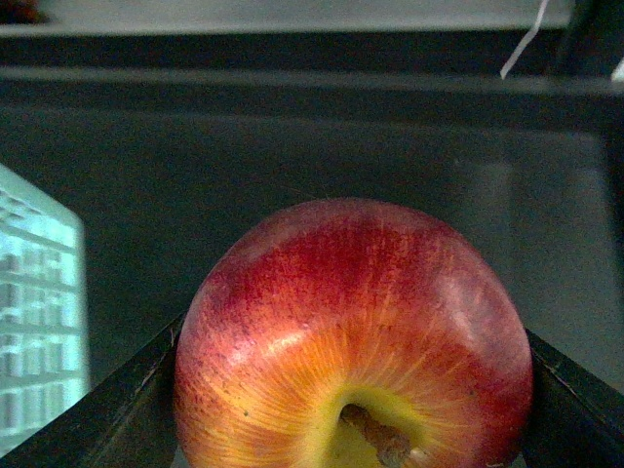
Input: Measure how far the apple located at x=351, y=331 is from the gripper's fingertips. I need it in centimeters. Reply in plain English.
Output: The gap from the gripper tips to the apple located at x=351, y=331 is around 4 cm.
